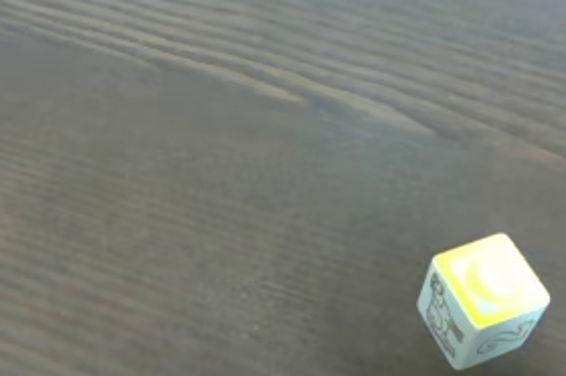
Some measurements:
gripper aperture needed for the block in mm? 39 millimeters
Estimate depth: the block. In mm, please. 208 millimeters
